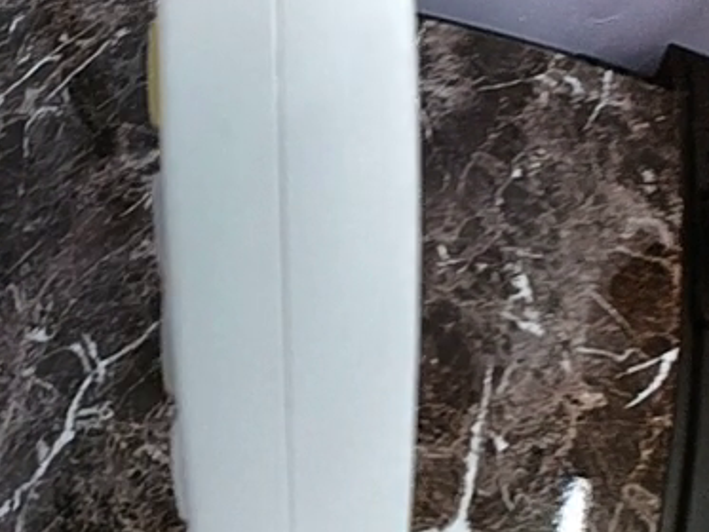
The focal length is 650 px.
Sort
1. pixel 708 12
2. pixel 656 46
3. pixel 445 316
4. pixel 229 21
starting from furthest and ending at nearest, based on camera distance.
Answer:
pixel 656 46, pixel 708 12, pixel 445 316, pixel 229 21

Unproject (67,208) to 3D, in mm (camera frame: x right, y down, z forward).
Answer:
(-197, -40, 419)

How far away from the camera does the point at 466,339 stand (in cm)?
37.9

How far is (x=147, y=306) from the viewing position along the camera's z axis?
1.243 feet

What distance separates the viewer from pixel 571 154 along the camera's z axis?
1.542ft

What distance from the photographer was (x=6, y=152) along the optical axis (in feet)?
1.46

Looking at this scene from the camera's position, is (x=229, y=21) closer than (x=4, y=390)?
Yes

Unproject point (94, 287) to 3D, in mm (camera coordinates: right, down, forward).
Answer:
(-162, 14, 384)

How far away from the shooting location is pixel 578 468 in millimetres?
337

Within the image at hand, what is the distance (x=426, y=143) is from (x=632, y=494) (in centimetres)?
27.6

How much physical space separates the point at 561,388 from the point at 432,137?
0.675 ft

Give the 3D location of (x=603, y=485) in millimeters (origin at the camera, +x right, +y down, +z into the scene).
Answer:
(140, 120, 331)

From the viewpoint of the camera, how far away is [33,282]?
38.4 centimetres

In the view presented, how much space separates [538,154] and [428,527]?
28.0 centimetres

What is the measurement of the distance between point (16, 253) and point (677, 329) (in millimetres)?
439

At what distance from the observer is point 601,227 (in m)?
0.43

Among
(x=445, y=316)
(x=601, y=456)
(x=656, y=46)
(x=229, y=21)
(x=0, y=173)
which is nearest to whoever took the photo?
(x=229, y=21)

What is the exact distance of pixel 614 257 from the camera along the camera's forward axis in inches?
16.47

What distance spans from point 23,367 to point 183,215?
1.179ft

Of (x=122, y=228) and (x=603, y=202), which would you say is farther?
(x=603, y=202)

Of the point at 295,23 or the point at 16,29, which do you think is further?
the point at 16,29

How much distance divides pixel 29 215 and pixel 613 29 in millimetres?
546

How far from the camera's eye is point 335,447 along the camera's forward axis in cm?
5.1
